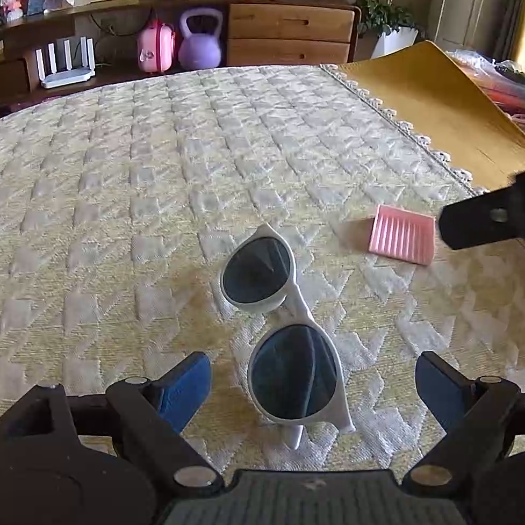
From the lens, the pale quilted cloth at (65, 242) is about 228 millimeters away.
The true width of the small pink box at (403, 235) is 43 millimeters.
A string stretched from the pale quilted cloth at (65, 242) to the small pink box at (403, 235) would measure 226 millimeters.
